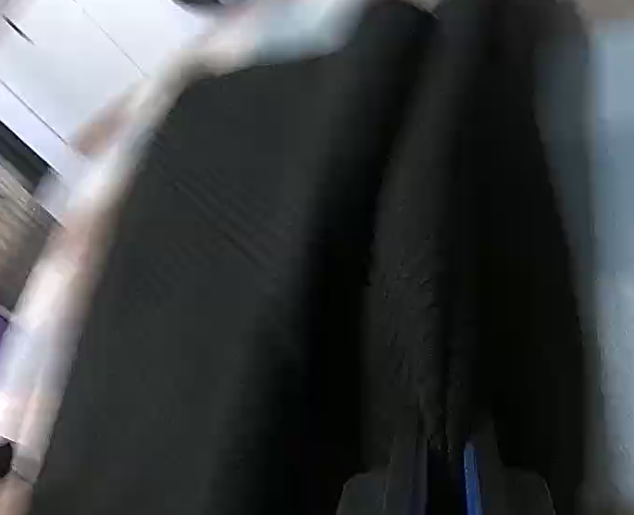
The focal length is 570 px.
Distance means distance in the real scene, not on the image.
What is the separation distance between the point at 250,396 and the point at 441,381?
2.37 inches

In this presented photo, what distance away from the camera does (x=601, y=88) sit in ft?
0.65

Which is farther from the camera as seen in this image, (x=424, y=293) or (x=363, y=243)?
(x=363, y=243)

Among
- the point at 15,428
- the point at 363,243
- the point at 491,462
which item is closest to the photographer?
the point at 491,462

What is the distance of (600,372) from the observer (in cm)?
13.7

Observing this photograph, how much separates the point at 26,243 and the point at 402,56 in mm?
1708

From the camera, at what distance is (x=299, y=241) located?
0.17 metres

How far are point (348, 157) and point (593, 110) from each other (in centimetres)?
9.6

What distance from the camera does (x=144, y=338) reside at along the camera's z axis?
21.7cm

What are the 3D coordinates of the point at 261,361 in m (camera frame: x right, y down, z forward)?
(-0.016, 0.029, 0.159)

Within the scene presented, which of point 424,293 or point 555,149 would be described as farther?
point 555,149

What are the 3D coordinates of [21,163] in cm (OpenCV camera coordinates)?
(-190.6, -60.0, 324.6)

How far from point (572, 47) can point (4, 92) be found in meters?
3.74

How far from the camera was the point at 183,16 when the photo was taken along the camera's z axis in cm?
238.0

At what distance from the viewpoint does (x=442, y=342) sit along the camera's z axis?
12.2 centimetres

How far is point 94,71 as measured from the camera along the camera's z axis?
9.363ft

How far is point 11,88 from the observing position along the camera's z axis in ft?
10.22

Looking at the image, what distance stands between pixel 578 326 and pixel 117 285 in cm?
19.7

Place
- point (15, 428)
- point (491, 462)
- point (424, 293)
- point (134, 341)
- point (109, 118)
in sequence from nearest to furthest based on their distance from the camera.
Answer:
point (491, 462), point (424, 293), point (134, 341), point (15, 428), point (109, 118)

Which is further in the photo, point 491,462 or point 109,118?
point 109,118

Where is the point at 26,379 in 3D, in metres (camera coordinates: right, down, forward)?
(-0.230, 0.088, 0.394)

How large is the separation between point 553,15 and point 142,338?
24.2 centimetres

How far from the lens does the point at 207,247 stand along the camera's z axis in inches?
8.73
